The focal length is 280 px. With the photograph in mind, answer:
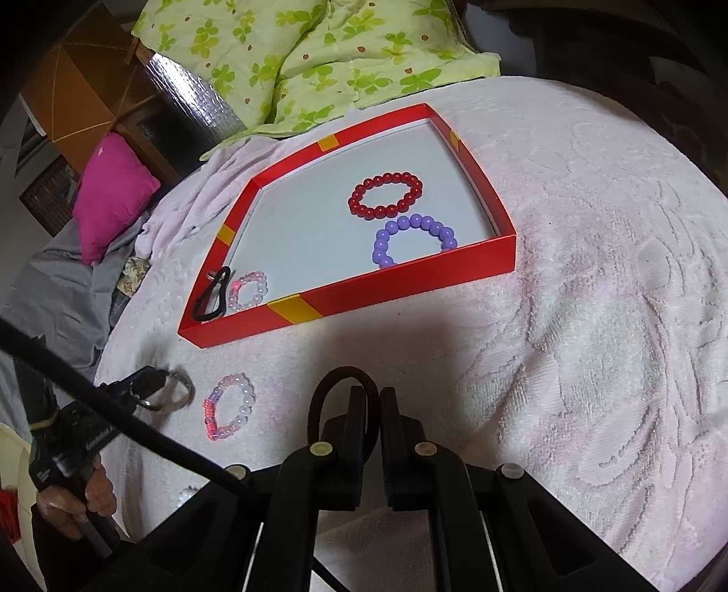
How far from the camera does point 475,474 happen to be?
0.221ft

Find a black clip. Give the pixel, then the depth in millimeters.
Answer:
(212, 296), 251 millimeters

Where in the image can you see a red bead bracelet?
(386,196)

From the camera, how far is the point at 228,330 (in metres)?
0.198

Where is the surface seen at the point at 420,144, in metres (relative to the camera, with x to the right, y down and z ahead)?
(0.055, -0.191, 0.255)

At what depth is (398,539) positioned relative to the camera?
10.1 cm

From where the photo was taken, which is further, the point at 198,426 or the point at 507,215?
the point at 198,426

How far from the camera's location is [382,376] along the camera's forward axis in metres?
0.147

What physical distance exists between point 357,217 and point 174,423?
0.824 feet

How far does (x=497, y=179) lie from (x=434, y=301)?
0.132m

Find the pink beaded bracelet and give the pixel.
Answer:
(230, 405)

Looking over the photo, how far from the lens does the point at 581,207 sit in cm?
15.1

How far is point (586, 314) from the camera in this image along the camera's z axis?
0.116 m

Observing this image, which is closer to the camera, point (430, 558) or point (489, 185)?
point (430, 558)

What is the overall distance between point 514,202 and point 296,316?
0.180m

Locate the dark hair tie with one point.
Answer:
(326, 392)

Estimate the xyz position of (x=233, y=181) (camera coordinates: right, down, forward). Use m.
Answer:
(-0.279, -0.288, 0.474)

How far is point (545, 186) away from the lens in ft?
0.567

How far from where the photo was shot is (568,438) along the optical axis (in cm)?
9.3

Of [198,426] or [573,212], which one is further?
[198,426]

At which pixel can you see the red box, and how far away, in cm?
(396, 285), 15.6 cm

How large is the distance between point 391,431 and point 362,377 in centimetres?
4.8
